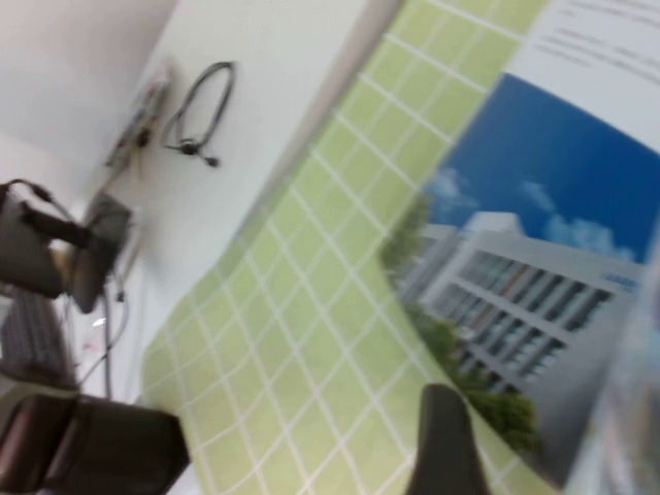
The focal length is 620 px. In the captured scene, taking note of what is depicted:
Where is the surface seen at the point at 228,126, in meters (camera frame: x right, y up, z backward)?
(-0.118, 0.160, -0.736)

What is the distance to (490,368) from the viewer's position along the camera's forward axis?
0.951 feet

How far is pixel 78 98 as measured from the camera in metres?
1.081

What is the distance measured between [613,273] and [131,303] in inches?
24.84

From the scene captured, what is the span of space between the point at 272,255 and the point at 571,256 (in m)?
0.316

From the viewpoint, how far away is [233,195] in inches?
26.27

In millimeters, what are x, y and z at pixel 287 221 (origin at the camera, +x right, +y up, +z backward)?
(-37, 36, -547)

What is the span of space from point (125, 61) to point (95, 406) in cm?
75.7

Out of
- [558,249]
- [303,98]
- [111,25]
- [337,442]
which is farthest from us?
[111,25]

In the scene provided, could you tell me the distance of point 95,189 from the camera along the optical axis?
1052 mm

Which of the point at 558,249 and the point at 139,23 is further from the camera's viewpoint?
the point at 139,23

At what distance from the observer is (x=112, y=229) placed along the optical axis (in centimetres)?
88.3

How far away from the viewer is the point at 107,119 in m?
1.117

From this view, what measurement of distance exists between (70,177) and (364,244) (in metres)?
0.860

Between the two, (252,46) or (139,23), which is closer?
(252,46)

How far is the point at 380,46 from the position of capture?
0.514 meters

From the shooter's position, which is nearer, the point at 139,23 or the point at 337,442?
the point at 337,442

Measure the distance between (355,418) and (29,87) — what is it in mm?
901

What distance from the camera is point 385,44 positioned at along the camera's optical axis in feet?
1.668

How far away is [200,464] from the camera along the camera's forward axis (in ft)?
1.700

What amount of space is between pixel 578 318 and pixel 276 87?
1.614ft

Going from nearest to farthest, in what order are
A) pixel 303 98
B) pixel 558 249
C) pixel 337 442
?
pixel 558 249, pixel 337 442, pixel 303 98

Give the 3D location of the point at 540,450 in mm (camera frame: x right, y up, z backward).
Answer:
(89, -79, -265)
